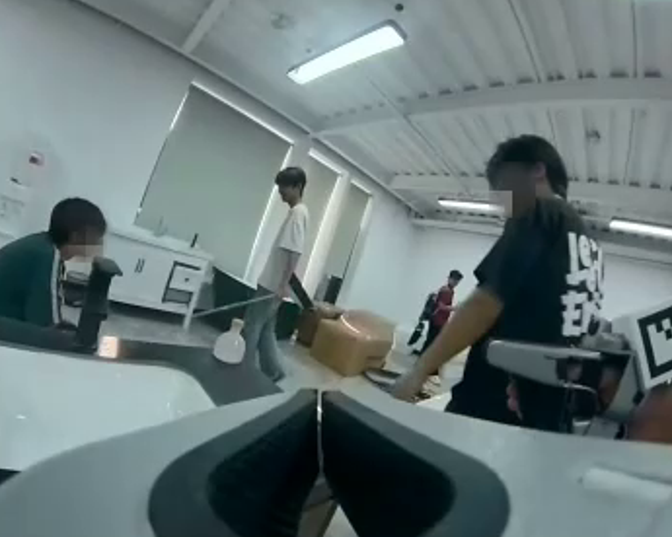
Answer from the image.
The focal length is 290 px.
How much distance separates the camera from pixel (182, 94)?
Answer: 2712 mm.
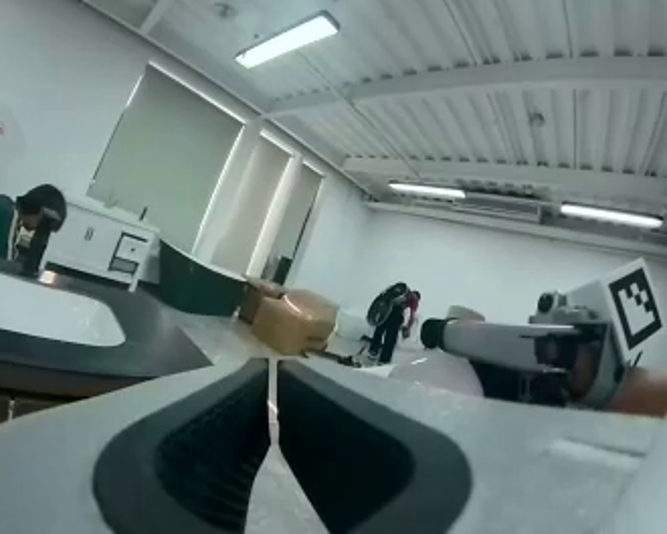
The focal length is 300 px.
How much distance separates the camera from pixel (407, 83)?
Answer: 2507 mm.
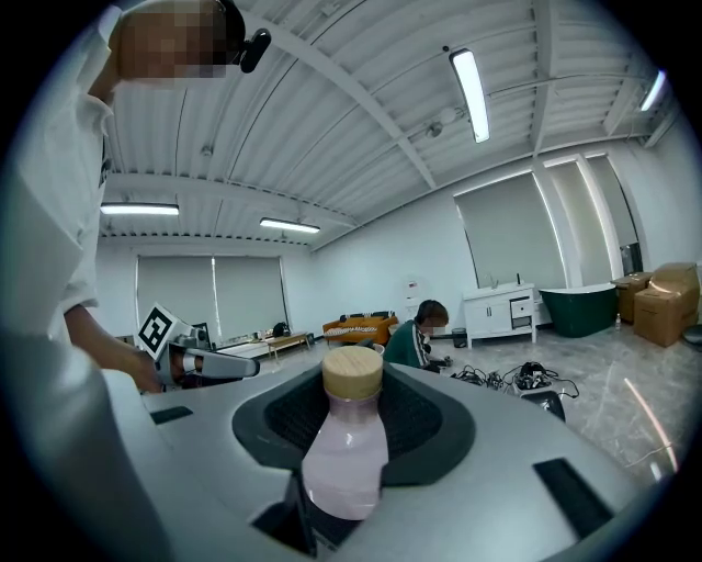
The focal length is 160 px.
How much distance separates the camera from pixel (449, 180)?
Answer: 2404 mm.
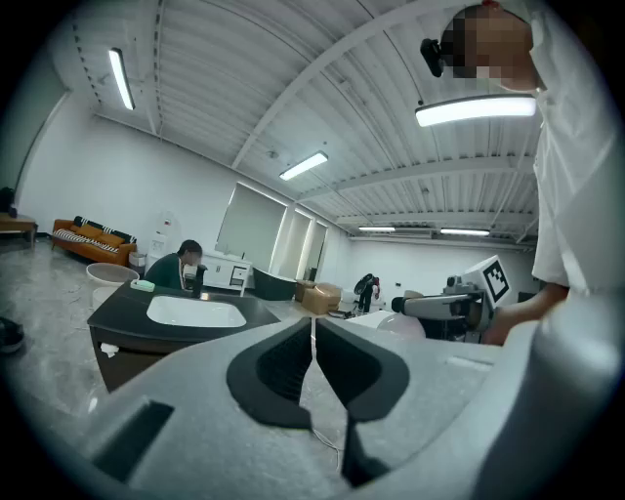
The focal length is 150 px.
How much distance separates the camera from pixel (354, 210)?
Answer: 4354 mm.
